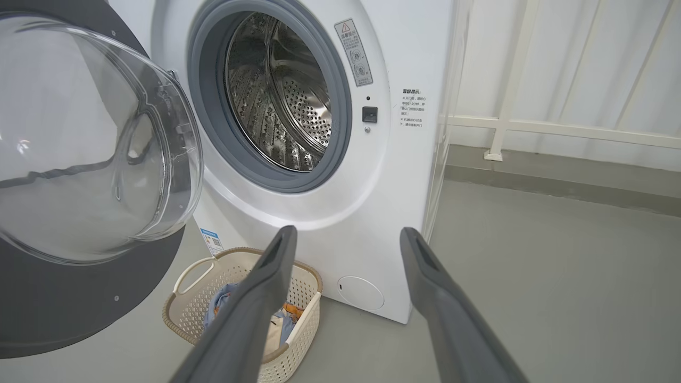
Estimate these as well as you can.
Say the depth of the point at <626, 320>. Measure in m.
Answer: 0.515 m or so.
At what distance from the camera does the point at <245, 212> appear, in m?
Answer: Estimated at 0.564 m.
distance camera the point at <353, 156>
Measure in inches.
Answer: 15.9 in or so.
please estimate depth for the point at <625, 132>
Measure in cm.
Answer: I'd estimate 82.1 cm.
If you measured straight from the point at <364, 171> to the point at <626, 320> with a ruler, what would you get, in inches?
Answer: I get 25.7 in.
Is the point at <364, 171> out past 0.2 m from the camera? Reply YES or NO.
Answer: YES
